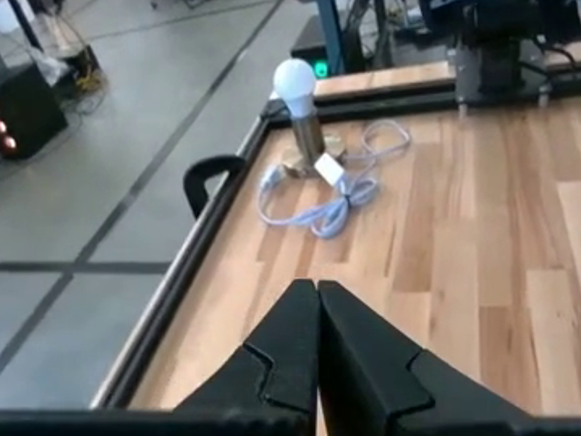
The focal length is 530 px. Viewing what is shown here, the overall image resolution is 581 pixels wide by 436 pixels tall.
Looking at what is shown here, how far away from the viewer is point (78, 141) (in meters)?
3.583

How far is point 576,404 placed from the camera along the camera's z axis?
404 mm

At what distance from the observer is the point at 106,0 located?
609.9 centimetres

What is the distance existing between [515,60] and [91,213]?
2424mm

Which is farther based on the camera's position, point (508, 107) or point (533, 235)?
point (508, 107)

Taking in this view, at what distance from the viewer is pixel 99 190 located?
2927 mm

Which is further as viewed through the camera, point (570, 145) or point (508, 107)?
point (508, 107)

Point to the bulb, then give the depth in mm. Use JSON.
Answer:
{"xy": [295, 81], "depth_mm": 707}

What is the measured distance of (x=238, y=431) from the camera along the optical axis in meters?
0.035

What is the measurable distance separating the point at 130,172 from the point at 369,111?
7.905ft

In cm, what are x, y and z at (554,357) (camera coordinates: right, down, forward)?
(21.8, 11.6, 43.9)

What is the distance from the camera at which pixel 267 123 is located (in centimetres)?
89.9

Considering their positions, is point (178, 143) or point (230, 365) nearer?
point (230, 365)

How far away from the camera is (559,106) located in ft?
2.450

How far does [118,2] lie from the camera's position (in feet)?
20.132

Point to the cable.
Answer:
(345, 200)

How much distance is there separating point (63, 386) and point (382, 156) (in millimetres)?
1544

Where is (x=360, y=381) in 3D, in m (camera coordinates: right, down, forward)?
(0.009, 0.022, 0.070)

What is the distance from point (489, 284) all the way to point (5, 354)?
203.9cm
